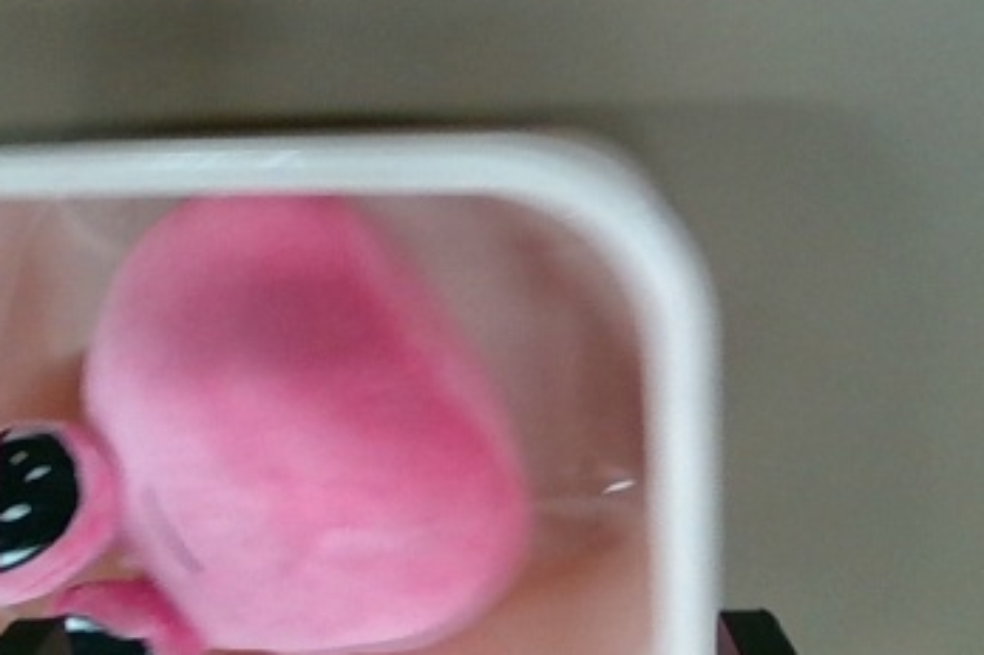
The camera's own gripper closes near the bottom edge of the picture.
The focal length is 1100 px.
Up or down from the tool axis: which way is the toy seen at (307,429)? down
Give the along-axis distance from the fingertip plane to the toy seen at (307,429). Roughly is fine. 20 centimeters
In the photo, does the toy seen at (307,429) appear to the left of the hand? yes
